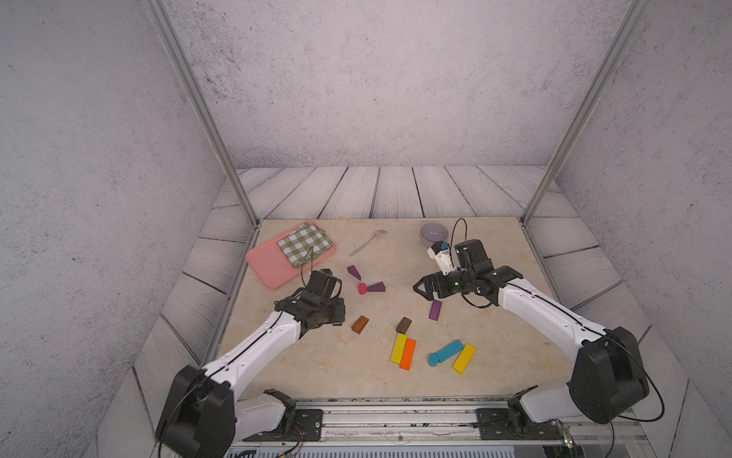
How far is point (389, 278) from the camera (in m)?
1.046
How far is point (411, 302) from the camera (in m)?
0.985
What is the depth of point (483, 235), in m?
1.194
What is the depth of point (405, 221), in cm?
124.0
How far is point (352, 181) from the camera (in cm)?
113.4
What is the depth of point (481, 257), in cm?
66.8
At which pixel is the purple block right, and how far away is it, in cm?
(436, 306), 95.9 cm
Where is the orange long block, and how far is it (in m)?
(407, 358), 0.856 m
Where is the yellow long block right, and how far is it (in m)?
(463, 358), 0.850 m
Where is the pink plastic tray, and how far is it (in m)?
(304, 245), 1.139 m
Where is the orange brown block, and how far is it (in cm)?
(358, 326), 91.1 cm
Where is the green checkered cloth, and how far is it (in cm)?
(307, 240), 115.8 cm
